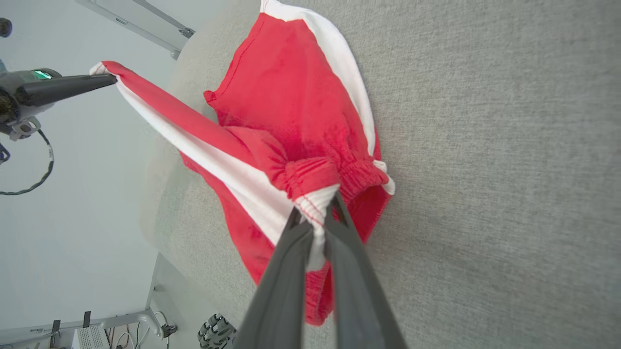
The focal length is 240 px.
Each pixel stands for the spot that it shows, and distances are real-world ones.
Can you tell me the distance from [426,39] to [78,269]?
136.4 centimetres

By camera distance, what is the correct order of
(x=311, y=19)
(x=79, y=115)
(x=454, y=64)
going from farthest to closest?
(x=79, y=115)
(x=311, y=19)
(x=454, y=64)

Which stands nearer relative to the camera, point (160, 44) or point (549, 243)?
point (549, 243)

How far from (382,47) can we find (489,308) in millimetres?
181

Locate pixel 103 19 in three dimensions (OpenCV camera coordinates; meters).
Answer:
(-0.817, -0.610, 0.894)

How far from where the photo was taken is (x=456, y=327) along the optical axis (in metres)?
0.125

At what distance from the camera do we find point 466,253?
127mm

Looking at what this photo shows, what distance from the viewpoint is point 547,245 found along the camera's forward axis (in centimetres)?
10.9

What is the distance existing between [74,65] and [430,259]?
1.264 m

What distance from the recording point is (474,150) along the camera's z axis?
0.435 ft

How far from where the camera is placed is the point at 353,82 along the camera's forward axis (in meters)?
0.183

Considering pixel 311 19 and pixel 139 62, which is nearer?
pixel 311 19

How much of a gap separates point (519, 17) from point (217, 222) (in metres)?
0.307

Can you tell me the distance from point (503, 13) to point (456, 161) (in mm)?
96

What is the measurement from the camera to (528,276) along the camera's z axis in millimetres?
111

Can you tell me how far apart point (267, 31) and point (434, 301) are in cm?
29.6

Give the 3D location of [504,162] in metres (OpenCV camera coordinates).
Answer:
(0.102, -0.006, 0.124)

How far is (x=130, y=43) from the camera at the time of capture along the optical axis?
0.976 metres

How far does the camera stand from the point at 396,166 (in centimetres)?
15.7

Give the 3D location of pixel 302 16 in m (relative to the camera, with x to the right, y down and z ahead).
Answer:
(-0.008, -0.158, 0.237)

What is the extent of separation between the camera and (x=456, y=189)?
135 mm

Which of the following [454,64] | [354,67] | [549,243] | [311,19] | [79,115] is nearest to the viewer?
[549,243]

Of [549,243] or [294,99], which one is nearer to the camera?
[549,243]
